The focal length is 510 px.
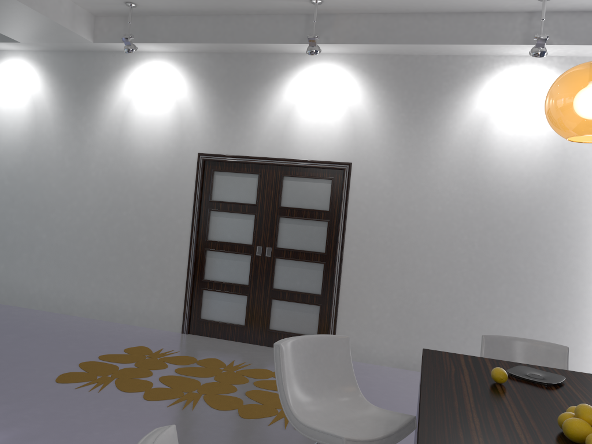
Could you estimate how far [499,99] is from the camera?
5017 mm

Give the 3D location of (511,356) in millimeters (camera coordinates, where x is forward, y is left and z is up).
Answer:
(3237, -1360, -852)

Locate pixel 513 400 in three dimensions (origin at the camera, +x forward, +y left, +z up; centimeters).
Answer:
(206, -87, -72)

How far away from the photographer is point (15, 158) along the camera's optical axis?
21.2 ft

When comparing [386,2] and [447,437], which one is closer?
[447,437]

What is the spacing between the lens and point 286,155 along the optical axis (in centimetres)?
556

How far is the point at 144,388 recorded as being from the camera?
3.97m

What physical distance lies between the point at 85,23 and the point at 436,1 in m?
3.76

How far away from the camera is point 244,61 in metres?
5.70

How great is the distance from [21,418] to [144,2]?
4.07 meters

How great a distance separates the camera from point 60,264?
626 cm

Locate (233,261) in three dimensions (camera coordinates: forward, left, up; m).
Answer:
(5.73, 0.70, -0.44)

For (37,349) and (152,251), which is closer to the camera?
(37,349)

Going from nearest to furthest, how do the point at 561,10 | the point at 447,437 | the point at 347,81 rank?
the point at 447,437 < the point at 561,10 < the point at 347,81

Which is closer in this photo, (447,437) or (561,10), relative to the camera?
(447,437)

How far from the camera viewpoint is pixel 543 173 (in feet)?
16.1

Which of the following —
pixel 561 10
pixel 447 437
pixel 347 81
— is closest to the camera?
pixel 447 437

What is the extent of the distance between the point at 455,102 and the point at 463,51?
0.48 meters

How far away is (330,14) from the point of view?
5150mm

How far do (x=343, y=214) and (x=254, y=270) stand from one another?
1170 mm

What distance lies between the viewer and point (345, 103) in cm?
540

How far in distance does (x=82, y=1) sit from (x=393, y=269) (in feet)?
14.2

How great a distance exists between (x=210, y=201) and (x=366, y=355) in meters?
2.39
